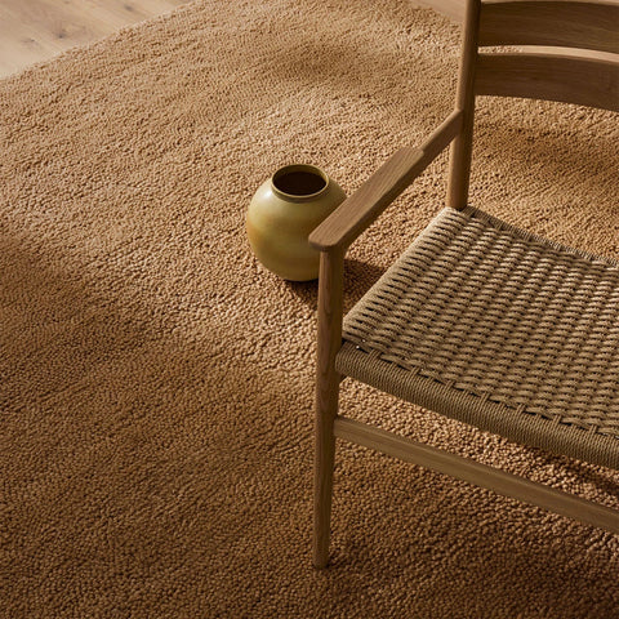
whats closer to the camera the yellow ceramic vase or the wooden chair leg @ 326,397
[1] the wooden chair leg [2] the yellow ceramic vase
[1] the wooden chair leg
Depth to the vase neck rim, please.
[1] 3.27 meters [2] 2.26 meters [3] 1.56 meters
[1] 3.27 meters
Distance of the surface at 196,89 from the lens?
[1] 4.01 meters [2] 11.77 meters [3] 6.86 meters
[1] 4.01 meters
Please report the distance between the lens and the surface at 23,445.
[1] 6.29 meters [2] 2.95 meters
[2] 2.95 meters
